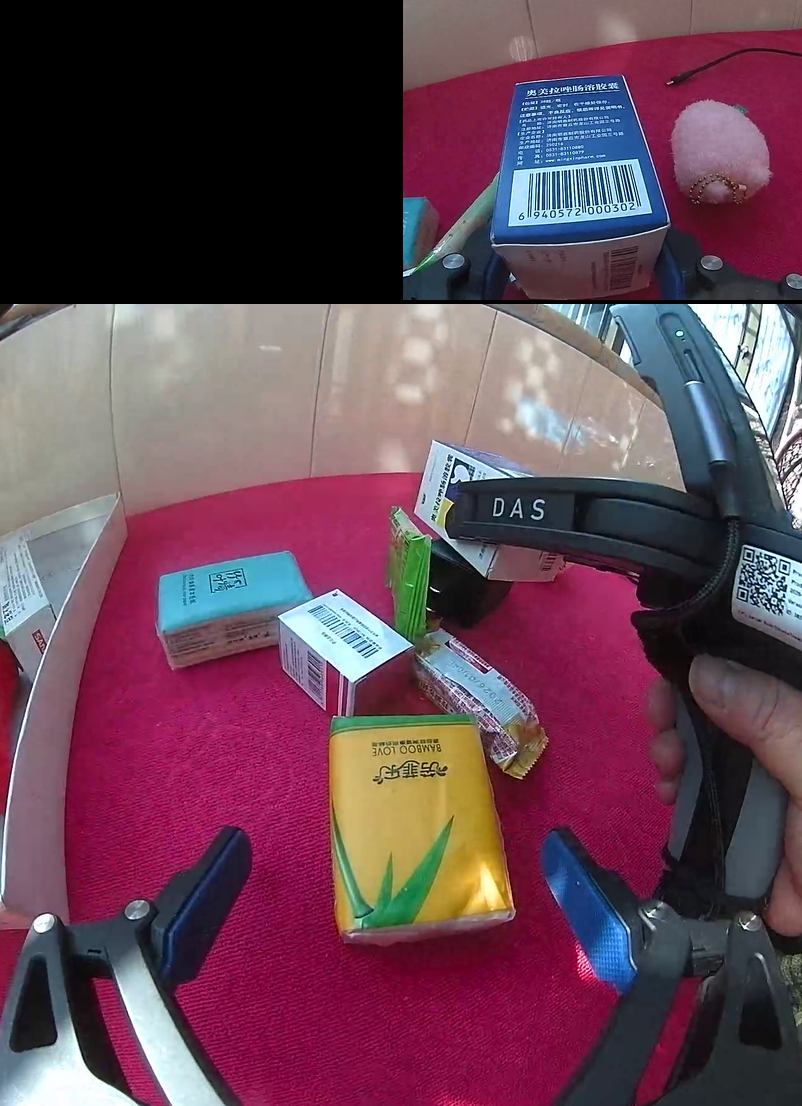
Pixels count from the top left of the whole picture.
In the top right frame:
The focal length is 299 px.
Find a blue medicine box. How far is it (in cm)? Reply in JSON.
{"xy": [578, 158], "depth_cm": 10.0}
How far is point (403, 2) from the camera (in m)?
0.267
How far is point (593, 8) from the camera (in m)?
0.316
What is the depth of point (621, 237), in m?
0.079
